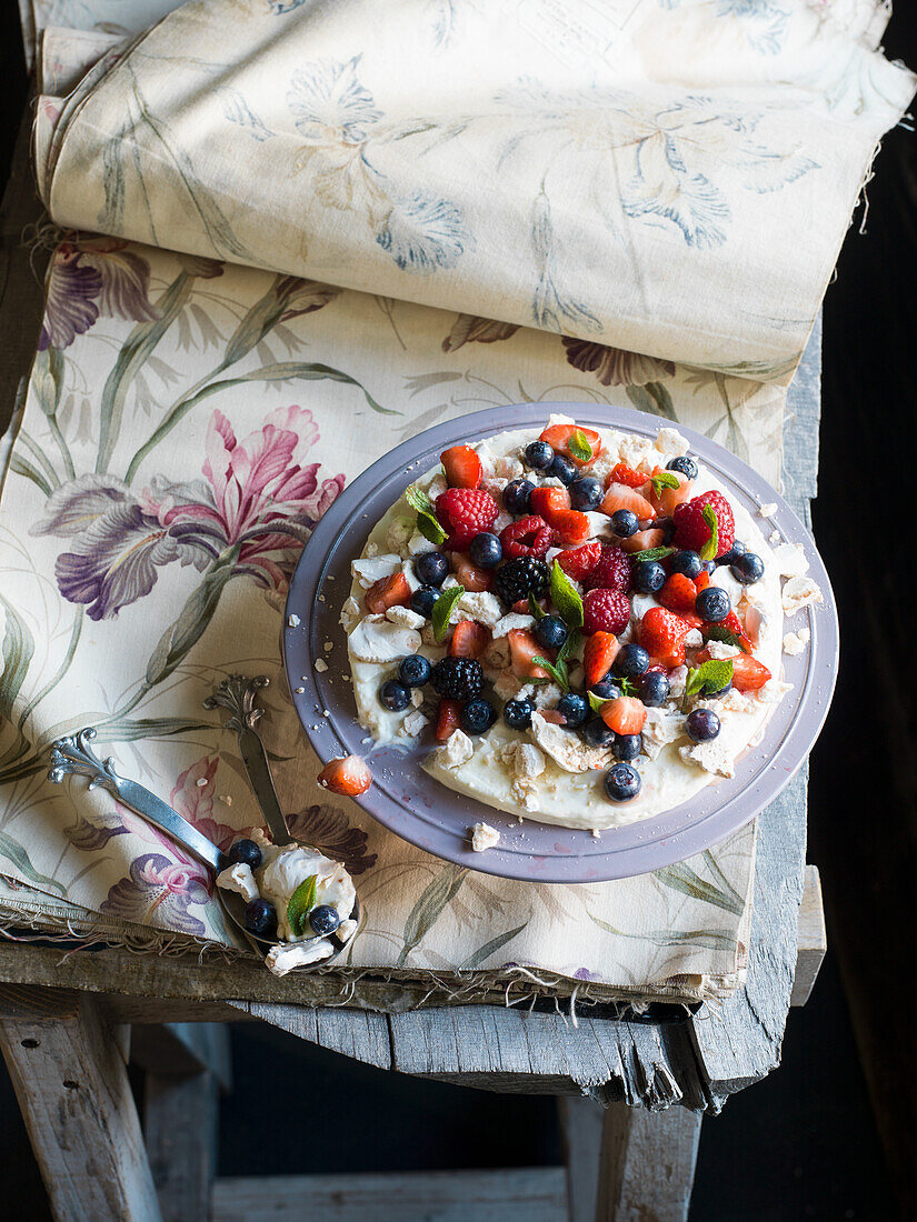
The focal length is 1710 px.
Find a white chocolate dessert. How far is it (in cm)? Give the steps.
Pixel: (587, 625)
Endpoints: (341, 622), (807, 630)
Span in the image = √((807 − 341)² + (630 − 622)²) = 466 px
Real span ≈ 20.9 cm
Distance from the camera = focal length × real span ÷ span in the image = 1710 × 20.9 ÷ 466 = 76.7 cm
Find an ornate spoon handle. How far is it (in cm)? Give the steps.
Pixel: (127, 793)
Endpoints: (56, 742), (219, 858)
Span in the image = √((219 − 56)² + (858 − 742)²) = 200 px
Real span ≈ 9.4 cm
Distance from the camera = focal length × real span ÷ span in the image = 1710 × 9.4 ÷ 200 = 80.4 cm
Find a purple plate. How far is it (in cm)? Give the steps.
Pixel: (450, 809)
Endpoints: (289, 609), (803, 760)
Span in the image = √((803 − 289)² + (760 − 609)²) = 536 px
Real span ≈ 24.2 cm
Distance from the camera = focal length × real span ÷ span in the image = 1710 × 24.2 ÷ 536 = 77.2 cm
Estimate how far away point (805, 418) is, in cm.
96.5
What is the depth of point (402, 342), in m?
0.94
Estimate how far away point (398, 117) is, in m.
0.93
